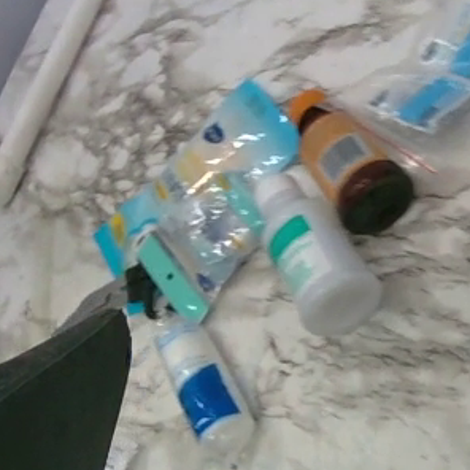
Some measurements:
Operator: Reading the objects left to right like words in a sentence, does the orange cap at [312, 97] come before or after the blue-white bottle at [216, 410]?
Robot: after
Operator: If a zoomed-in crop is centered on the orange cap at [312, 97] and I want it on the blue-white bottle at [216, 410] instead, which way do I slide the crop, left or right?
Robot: left
